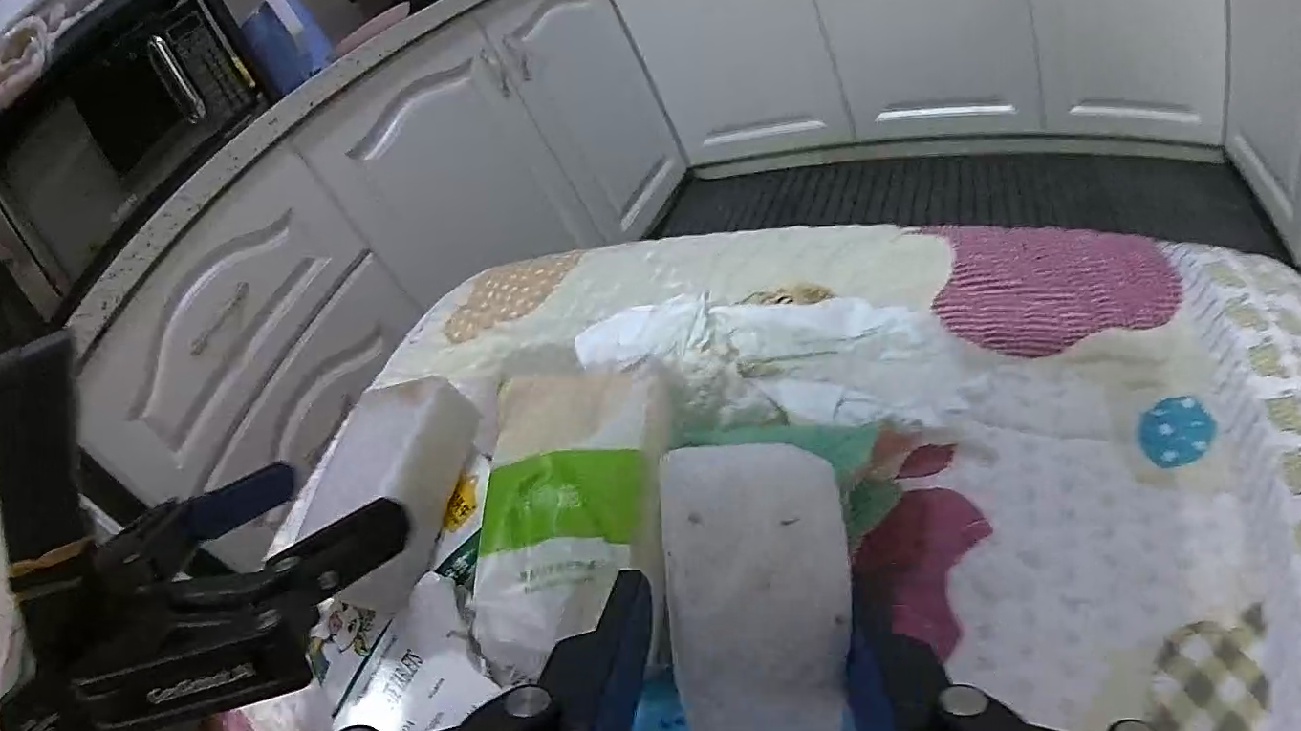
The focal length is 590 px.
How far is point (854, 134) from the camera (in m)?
1.28
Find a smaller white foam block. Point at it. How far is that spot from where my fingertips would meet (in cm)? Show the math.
Where the fingertips would meet: pixel (730, 605), depth ≈ 12.9 cm
Smaller white foam block: pixel (752, 527), depth ≈ 11.0 cm
Ahead = object depth - fingertip depth = 11.0 - 12.9 = -1.9 cm
Right of the fingertips ≈ 0.4 cm
Down from the fingertips ≈ -2.1 cm
Distance = sqrt(ahead^2 + right^2 + down^2) = sqrt((-1.9)^2 + 0.4^2 + (-2.1)^2) = 2.9 cm
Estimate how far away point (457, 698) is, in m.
0.15
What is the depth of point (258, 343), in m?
0.54
